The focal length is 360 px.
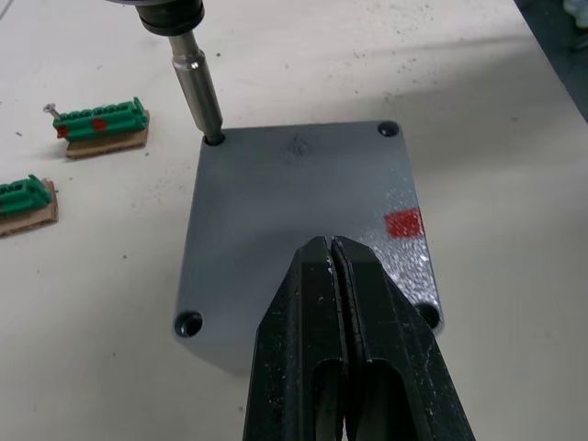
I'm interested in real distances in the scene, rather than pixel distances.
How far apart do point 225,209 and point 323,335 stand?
0.207 ft

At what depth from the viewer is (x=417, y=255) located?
10.4 centimetres

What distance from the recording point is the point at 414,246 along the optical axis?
106 millimetres

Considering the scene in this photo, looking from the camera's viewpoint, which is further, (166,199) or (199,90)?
(166,199)

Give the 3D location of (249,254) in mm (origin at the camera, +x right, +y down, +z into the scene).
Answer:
(-14, 10, 105)

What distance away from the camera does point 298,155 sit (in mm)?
123

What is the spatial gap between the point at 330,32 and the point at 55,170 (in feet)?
0.615

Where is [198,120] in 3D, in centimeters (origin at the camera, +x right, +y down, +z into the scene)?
(-3.2, -3.2, 11.8)

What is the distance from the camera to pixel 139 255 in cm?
16.4

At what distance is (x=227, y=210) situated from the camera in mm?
113

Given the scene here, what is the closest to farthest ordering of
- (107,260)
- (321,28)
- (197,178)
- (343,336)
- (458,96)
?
(343,336), (197,178), (107,260), (458,96), (321,28)

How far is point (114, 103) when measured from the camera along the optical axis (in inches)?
8.44

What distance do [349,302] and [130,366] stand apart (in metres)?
0.110

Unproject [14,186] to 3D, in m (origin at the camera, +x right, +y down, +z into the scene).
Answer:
(-0.135, -0.016, 0.170)

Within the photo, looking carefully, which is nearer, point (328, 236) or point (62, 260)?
point (328, 236)

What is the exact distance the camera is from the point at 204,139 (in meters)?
0.128

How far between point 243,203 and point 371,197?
41 mm

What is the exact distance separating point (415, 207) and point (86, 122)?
17.3cm

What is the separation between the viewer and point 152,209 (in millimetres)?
176

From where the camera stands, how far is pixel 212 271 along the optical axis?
0.338 ft

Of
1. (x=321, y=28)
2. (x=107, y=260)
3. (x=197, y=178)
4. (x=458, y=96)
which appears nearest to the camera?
(x=197, y=178)

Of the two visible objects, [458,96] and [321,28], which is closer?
[458,96]
